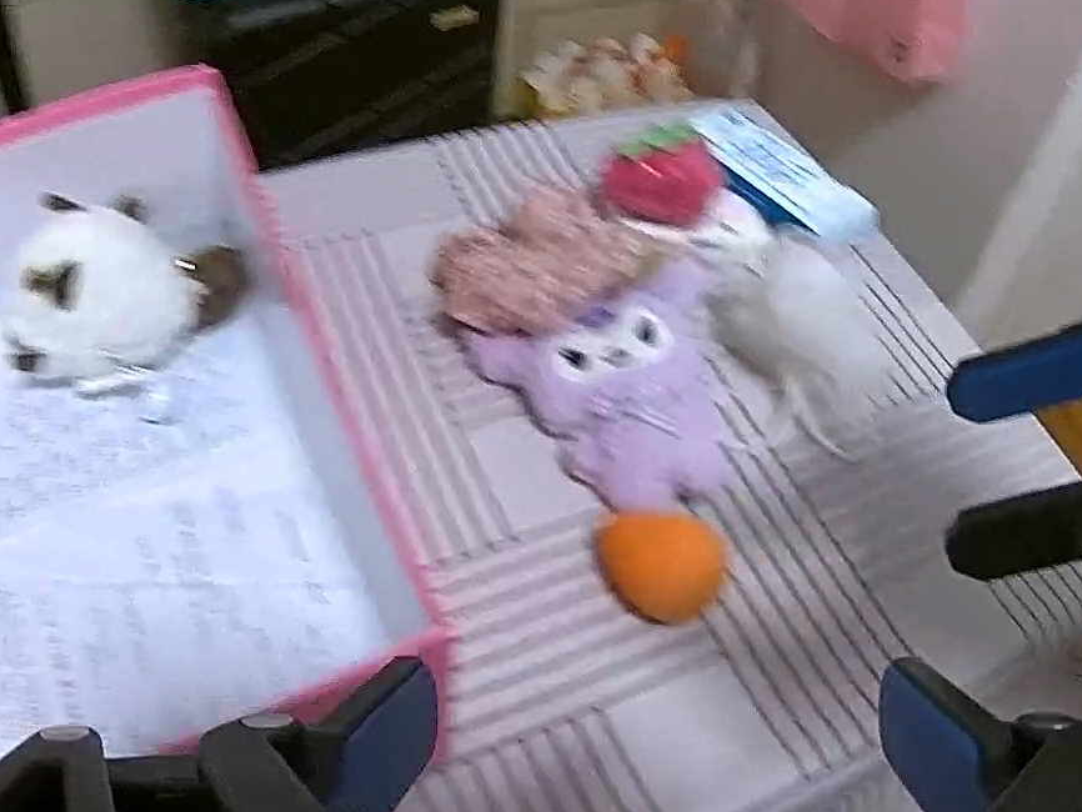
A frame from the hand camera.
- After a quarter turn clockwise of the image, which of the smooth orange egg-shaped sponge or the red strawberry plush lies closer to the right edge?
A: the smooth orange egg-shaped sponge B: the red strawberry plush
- B
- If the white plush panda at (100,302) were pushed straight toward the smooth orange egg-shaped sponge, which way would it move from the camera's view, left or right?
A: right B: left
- A
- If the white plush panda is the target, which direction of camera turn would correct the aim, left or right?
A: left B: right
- A
